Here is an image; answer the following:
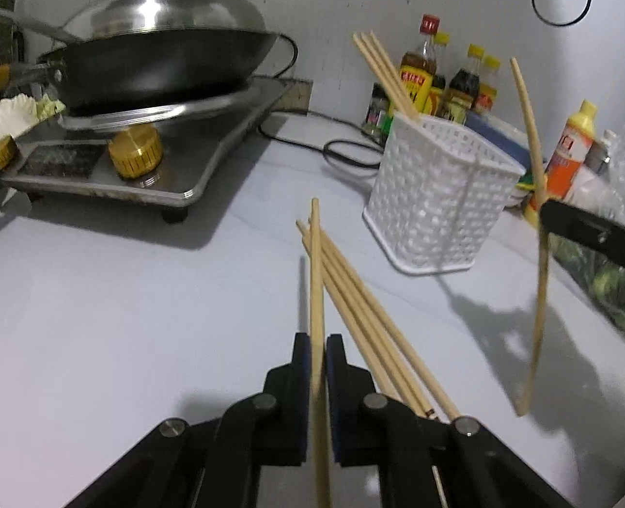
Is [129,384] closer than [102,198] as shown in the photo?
Yes

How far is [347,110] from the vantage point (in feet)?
1.898

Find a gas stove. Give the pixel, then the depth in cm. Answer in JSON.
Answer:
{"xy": [124, 163], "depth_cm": 16.7}

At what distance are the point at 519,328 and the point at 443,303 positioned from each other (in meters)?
0.088

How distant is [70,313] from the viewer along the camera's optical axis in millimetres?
163

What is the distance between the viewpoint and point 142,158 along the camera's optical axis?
6.79 inches

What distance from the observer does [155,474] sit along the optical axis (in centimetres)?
4.7

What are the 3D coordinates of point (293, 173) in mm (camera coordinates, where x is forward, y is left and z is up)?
(361, 24, 101)

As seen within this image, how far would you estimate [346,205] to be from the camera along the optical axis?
0.323 metres

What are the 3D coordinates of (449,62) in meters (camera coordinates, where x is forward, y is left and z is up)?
(0.476, -0.282, 0.402)

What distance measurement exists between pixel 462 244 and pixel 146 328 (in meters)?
0.260

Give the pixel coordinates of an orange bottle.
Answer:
(570, 148)

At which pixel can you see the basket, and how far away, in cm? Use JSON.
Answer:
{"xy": [439, 197], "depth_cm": 20.0}

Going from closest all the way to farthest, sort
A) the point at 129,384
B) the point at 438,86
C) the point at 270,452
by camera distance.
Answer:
the point at 270,452 → the point at 129,384 → the point at 438,86

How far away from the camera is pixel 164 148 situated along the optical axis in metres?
0.201

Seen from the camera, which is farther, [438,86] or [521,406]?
[438,86]

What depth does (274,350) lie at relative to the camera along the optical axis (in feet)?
0.589

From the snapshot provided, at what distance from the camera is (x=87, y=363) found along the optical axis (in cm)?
14.2

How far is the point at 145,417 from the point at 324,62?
625 mm

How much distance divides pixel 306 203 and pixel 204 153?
5.27 inches
